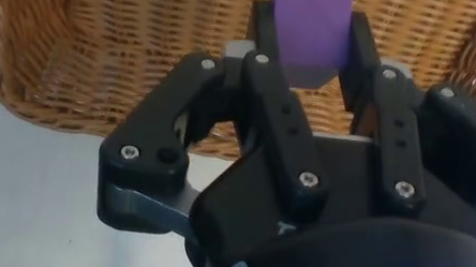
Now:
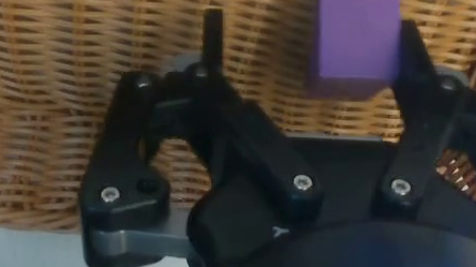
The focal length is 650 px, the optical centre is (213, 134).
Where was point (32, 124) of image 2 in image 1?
[122, 59]
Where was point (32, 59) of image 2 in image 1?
[131, 9]
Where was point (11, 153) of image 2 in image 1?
[106, 81]
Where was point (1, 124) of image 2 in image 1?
[98, 57]
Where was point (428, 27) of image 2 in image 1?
[436, 10]
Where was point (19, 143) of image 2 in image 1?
[113, 73]
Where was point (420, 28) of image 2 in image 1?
[430, 10]
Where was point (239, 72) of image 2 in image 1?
hidden
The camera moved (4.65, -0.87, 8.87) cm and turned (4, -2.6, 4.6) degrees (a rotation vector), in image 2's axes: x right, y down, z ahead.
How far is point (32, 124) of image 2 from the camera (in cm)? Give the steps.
In image 1: (122, 59)
Lens distortion: small
With the camera's turn undone = (122, 59) rotated by (-4, 2.6, -4.6) degrees = (148, 111)
Shift in x = 148 - 32 = 116 px
Pixels from centre = 148 - 213 = -65 px
Depth = (focal length · move right - pixels from centre · move ahead) / shift = (650 · 4.65 - (-65) · 8.87) / 116 = (3022.5 - (-576.55)) / 116 = 3599.05 / 116 = 31.0 cm
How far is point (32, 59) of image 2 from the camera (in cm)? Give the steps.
In image 1: (131, 9)
Lens distortion: small
With the camera's turn undone = (131, 9) rotated by (-4, 2.6, -4.6) degrees = (154, 62)
Shift in x = 154 - 32 = 122 px
Pixels from centre = 154 - 213 = -59 px
Depth = (focal length · move right - pixels from centre · move ahead) / shift = (650 · 4.65 - (-59) · 8.87) / 122 = (3022.5 - (-523.33)) / 122 = 3545.83 / 122 = 29.1 cm
